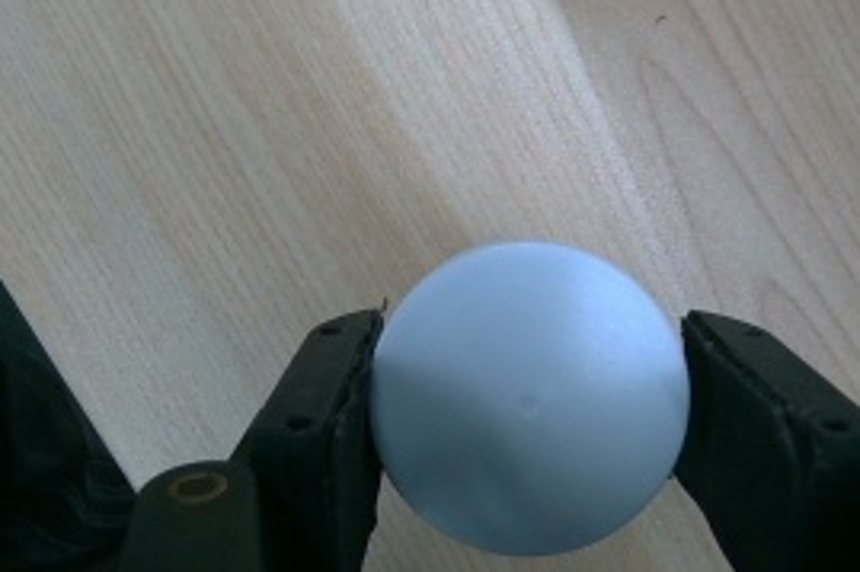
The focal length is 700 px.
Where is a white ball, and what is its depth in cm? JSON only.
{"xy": [532, 378], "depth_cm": 8.3}
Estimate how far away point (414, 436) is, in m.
0.09
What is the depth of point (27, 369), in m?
0.21
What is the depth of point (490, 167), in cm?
13.6
